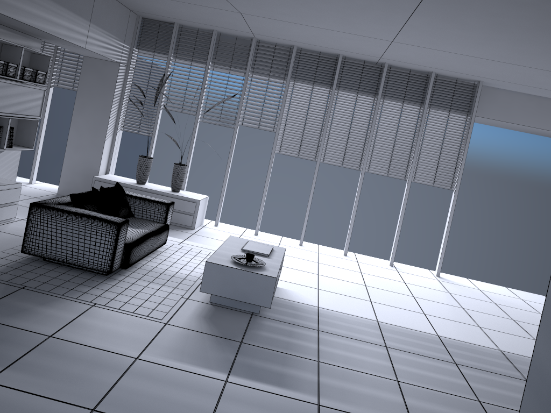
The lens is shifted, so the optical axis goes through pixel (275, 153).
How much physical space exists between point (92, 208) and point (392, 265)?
4.63 metres

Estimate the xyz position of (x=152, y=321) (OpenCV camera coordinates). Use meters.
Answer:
(-0.95, 1.30, 3.68)

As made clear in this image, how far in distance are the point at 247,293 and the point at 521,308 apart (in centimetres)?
430

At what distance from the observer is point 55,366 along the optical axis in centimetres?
281

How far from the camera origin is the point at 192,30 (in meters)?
7.67

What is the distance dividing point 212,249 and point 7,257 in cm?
243

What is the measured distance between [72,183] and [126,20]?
8.81 feet

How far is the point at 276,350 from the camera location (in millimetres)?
3632

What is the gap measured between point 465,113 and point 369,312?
12.6 ft

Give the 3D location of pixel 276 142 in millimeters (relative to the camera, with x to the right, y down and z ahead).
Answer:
(13, -182, 7459)

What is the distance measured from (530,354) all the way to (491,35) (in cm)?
322

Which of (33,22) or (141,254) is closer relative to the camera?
(141,254)

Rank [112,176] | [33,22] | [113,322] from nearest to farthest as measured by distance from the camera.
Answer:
[113,322] → [33,22] → [112,176]

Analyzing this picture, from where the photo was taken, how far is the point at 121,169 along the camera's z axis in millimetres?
18328

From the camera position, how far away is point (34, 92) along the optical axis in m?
5.89

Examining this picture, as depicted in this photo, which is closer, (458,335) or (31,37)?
(458,335)

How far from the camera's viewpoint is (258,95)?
760cm

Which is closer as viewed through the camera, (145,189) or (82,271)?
(82,271)

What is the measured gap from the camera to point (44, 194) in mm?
7254

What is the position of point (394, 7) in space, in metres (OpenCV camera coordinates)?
(1.15, -1.41, 4.59)

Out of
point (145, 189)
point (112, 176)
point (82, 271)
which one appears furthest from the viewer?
point (112, 176)

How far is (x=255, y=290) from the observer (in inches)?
165

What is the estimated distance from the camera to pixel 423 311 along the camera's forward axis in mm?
5370
